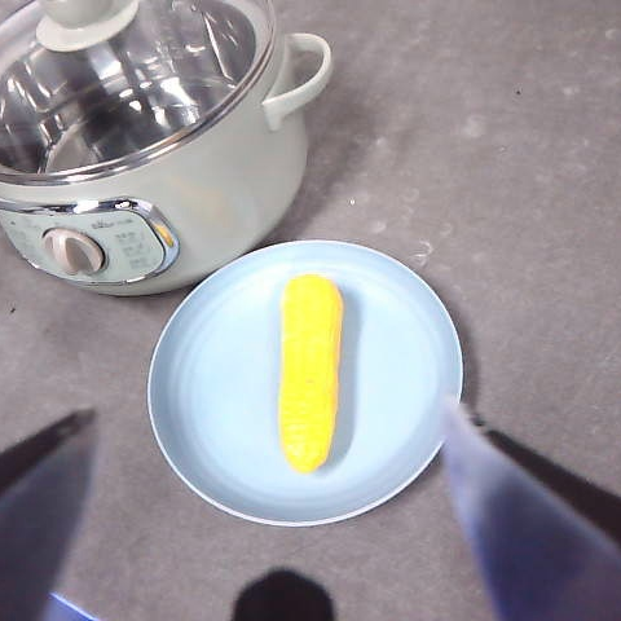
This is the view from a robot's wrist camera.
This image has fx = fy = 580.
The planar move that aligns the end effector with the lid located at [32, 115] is 7.5 inches to the left and 1.8 inches up.
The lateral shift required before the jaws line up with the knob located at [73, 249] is 5.0 inches to the left.
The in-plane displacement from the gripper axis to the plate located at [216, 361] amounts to 1.5 inches to the left and 4.3 inches down.
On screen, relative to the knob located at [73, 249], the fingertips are lower.
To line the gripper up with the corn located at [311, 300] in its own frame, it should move 1.0 inches to the right and 2.3 inches down.
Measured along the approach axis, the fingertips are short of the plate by 9.8 inches.
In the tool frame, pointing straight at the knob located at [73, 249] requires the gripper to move down.
